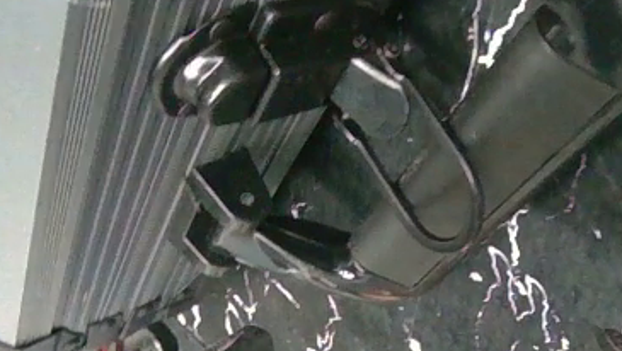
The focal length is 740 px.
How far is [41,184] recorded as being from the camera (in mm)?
167

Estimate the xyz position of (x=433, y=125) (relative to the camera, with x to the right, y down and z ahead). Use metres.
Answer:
(0.027, -0.011, 0.159)

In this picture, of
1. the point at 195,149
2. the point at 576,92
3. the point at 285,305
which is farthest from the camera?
the point at 285,305

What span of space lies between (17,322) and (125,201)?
55mm

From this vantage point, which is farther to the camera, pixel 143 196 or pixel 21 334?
pixel 21 334

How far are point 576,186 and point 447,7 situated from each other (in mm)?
53

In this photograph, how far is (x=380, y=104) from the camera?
16.8cm

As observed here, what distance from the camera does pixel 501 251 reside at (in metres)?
0.189

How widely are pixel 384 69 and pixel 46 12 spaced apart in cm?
6.7

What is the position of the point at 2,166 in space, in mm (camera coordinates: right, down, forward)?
(-60, -1, 164)

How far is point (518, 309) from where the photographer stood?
0.190m

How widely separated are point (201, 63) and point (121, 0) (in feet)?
0.075

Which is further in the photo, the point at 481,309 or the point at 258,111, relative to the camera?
the point at 481,309

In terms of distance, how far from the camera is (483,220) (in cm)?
16.6

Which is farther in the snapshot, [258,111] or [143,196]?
[143,196]

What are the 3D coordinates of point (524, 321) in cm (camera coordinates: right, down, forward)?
(5.7, 3.9, 19.0)

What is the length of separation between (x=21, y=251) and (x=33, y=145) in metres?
0.043

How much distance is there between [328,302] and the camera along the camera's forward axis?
0.263m

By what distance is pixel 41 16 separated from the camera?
129 mm

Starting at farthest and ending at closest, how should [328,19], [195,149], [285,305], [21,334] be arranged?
[285,305] → [21,334] → [195,149] → [328,19]

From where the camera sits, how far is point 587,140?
0.148 m

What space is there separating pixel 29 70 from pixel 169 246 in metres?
0.100

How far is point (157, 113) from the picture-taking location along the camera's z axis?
0.167 metres
